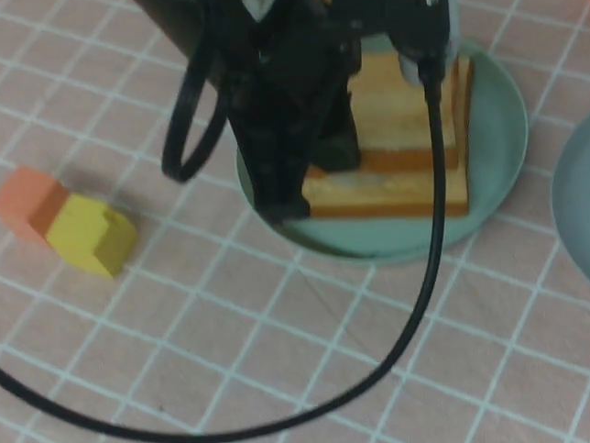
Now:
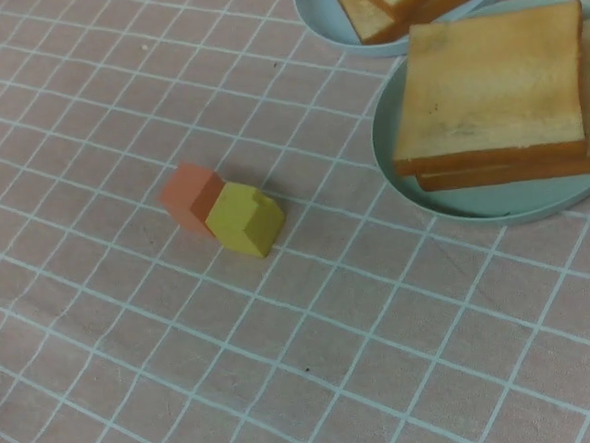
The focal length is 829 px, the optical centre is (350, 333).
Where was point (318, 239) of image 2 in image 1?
[175, 262]
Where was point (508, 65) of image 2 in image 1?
[384, 98]
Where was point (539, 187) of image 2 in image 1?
[409, 226]
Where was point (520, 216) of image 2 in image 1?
[392, 259]
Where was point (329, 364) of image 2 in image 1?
[185, 403]
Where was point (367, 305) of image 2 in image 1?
[229, 340]
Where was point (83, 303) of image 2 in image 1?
out of view
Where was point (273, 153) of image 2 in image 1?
[125, 160]
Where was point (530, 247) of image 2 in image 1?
[400, 288]
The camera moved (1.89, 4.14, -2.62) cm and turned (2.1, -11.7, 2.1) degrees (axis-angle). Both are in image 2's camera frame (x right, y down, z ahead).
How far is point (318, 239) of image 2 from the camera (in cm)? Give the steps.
In image 1: (175, 262)
Lens distortion: small
With the camera's turn undone = (175, 262) rotated by (-2.1, 11.7, -2.1) degrees = (345, 297)
Parallax in y = 297 - 239 = 58 px
Pixels from centre = 297 - 333 = -36 px
Depth = (focal length · move down - pixels from centre · move ahead) / parallax = (829 · 4.14 - (-36) · (-2.62)) / 58 = (3432.06 - 94.32) / 58 = 3337.74 / 58 = 57.5 cm
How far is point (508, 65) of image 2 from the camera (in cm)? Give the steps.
In image 1: (384, 98)
Lens distortion: small
With the camera's turn undone = (384, 98) rotated by (-2.1, 11.7, -2.1) degrees = (548, 120)
Parallax in y = 120 - 65 = 55 px
Pixels from centre = 120 - 333 = -213 px
Depth = (focal length · move down - pixels from centre · move ahead) / parallax = (829 · 4.14 - (-213) · (-2.62)) / 55 = (3432.06 - 558.06) / 55 = 2874 / 55 = 52.3 cm
